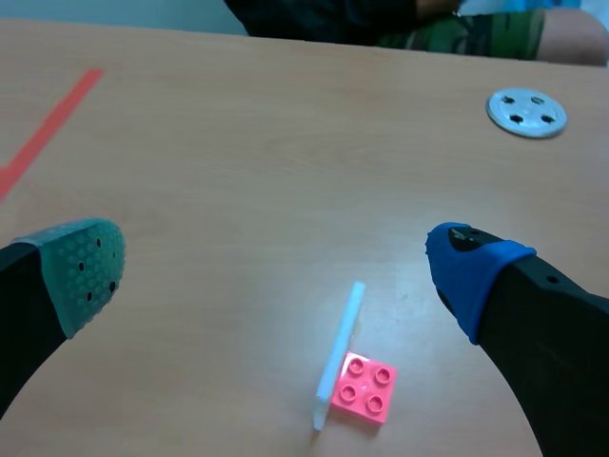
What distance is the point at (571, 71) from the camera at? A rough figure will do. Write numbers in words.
Four hundred thirty-nine millimetres.
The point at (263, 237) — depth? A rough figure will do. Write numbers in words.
Three hundred two millimetres.
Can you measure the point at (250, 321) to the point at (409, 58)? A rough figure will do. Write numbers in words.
Three hundred sixty-eight millimetres.
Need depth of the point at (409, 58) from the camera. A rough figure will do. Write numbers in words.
Four hundred fifty millimetres.
